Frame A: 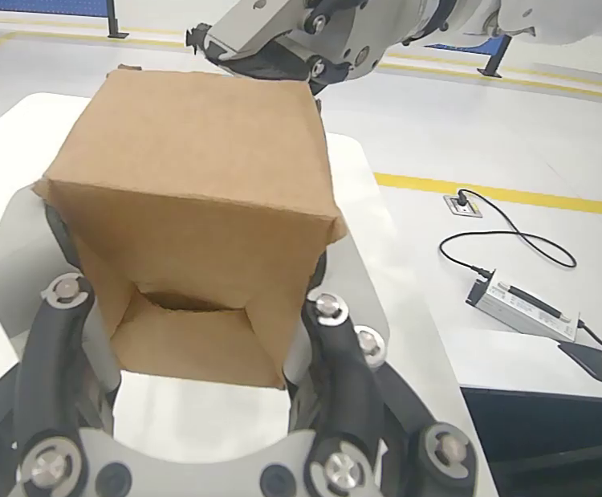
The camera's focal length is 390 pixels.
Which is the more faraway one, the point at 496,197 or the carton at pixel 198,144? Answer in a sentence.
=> The point at 496,197, it's more distant.
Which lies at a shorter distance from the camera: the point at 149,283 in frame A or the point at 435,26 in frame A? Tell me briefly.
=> Going with the point at 149,283 in frame A.
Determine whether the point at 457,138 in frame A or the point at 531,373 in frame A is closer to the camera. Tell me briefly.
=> Closer: the point at 531,373 in frame A
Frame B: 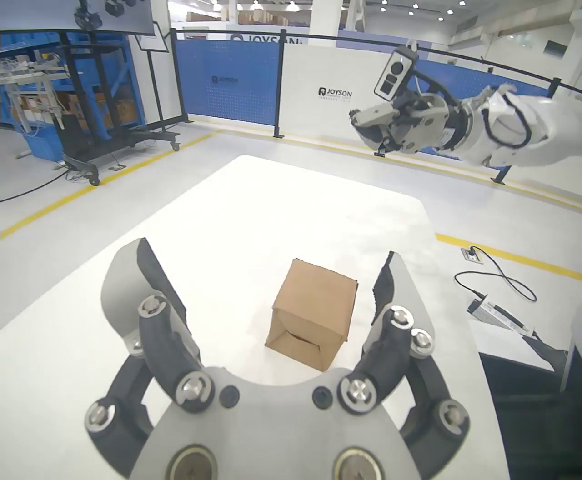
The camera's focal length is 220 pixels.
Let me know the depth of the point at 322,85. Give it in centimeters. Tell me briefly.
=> About 255.6 cm from the camera.
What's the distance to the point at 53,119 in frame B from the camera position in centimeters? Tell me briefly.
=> Looks like 154.2 cm.
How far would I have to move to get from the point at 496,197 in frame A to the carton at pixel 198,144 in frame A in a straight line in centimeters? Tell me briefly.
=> Around 198.6 cm, point to point.
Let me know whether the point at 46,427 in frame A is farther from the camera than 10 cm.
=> Nope.
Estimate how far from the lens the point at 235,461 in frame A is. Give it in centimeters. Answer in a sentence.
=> That's 6.4 cm.
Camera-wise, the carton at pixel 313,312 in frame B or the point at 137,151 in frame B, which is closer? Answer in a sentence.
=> The nearer one is the carton at pixel 313,312 in frame B.
